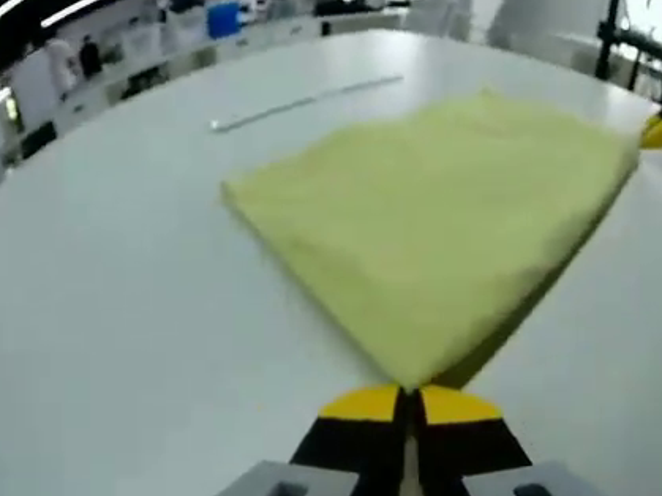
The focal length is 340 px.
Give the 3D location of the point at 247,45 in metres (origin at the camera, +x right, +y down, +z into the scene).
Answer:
(-0.629, -1.323, 1.915)

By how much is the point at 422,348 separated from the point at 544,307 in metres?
0.069

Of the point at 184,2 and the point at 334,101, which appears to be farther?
the point at 184,2

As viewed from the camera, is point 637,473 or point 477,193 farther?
point 477,193

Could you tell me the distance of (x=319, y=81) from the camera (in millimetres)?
494

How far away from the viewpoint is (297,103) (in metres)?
0.412

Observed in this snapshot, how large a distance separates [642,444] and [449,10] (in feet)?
9.267

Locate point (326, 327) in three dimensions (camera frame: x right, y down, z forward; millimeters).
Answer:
(-3, 37, 157)

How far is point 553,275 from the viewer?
152mm

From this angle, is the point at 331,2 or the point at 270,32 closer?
the point at 270,32

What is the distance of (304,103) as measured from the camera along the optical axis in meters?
0.413

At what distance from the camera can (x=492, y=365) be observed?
0.409 feet

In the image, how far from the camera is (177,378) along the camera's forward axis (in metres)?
0.146

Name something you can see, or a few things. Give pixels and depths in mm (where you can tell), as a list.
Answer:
- thin dark strip (307, 101): 415 mm
- yellow-green garment (433, 212): 192 mm
- round white table (78, 330)

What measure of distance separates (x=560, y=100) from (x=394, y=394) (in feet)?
1.596

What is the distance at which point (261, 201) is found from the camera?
0.784 ft

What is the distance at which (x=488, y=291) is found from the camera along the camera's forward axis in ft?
0.468

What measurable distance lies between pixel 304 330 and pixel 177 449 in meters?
0.085
